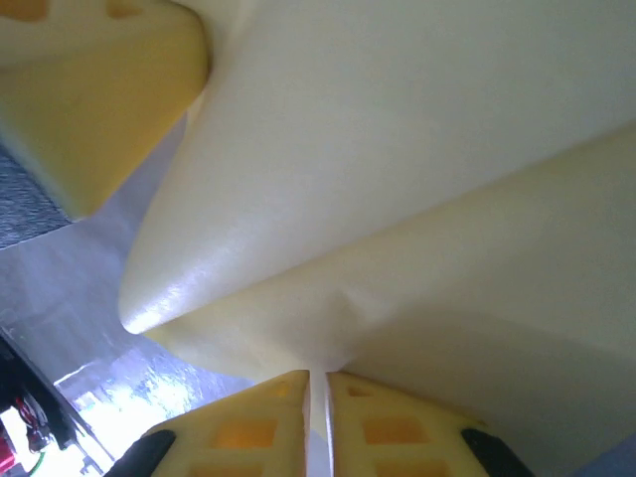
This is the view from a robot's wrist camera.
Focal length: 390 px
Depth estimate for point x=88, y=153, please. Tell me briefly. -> The depth of point x=88, y=153 is 62 millimetres.
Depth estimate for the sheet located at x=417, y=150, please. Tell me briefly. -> The depth of the sheet located at x=417, y=150 is 57 millimetres.
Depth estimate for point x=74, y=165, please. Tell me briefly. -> The depth of point x=74, y=165 is 61 millimetres.
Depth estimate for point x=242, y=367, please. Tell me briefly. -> The depth of point x=242, y=367 is 113 millimetres.
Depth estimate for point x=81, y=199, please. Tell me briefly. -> The depth of point x=81, y=199 is 67 millimetres.
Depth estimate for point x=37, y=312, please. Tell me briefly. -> The depth of point x=37, y=312 is 248 millimetres.
